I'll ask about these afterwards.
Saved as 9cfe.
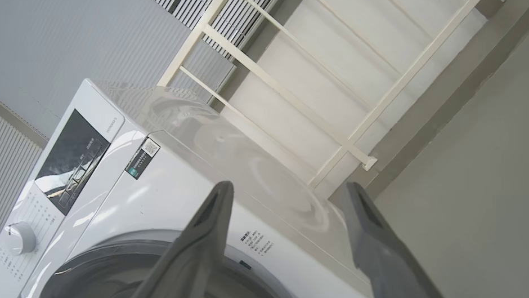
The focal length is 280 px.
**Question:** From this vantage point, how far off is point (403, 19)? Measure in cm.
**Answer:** About 106.9 cm.

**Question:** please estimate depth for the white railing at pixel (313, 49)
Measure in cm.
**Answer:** About 112.5 cm.

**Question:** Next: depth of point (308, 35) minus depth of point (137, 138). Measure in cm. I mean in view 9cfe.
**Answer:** About 71.9 cm.

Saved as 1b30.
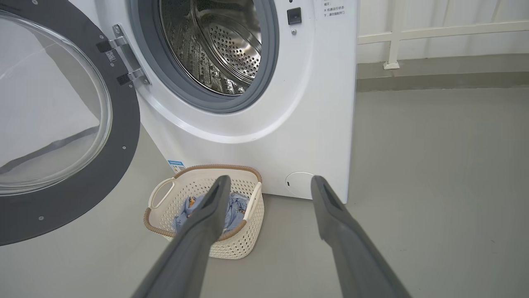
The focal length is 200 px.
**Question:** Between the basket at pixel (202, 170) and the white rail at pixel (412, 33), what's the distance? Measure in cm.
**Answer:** About 103.4 cm.

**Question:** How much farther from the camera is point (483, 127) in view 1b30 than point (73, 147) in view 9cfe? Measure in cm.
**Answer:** 23.5 cm.

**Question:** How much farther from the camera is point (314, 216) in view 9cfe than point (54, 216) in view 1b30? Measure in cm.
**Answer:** 18.2 cm.

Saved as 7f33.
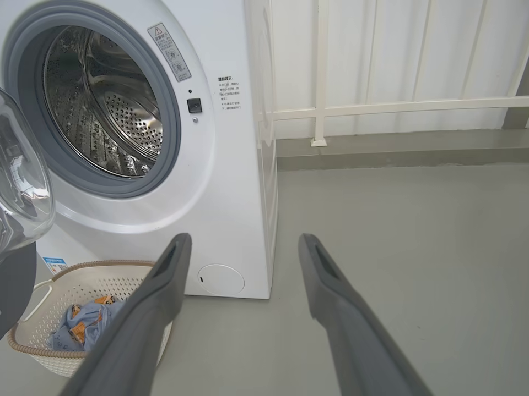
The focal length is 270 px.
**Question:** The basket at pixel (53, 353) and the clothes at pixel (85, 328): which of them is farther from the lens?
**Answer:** The clothes.

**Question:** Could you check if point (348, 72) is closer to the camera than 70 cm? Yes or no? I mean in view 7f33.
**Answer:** No.

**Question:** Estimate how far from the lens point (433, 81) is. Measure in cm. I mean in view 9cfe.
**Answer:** About 118.6 cm.

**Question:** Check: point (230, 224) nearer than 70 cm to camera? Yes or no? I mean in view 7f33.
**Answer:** Yes.

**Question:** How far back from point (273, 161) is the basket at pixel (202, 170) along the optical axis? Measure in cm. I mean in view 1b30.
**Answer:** About 9.8 cm.

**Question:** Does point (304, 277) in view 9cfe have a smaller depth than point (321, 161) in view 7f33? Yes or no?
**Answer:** Yes.

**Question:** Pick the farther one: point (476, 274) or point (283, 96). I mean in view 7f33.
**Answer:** Point (283, 96).

